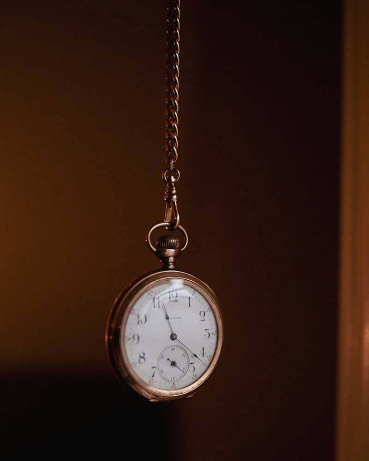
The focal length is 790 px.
How far does the pocket watch at pixel (165, 328) extend at its longest?
[A] 11 centimetres [B] 7 centimetres
[B] 7 centimetres
Need to know how long the swivel clasp hook is before moving on.
[A] 18 centimetres [B] 9 centimetres [C] 4 centimetres [D] 2 centimetres
[D] 2 centimetres
What is the Euclidean distance between the gold watch case at pixel (120, 327) and the minute hand at pixel (191, 351)?
[A] 1 centimetre [B] 3 centimetres
[B] 3 centimetres
How wide is the gold watch case, so I know how far to open the claw?
[A] 2 centimetres [B] 9 centimetres [C] 5 centimetres [D] 3 centimetres
[C] 5 centimetres
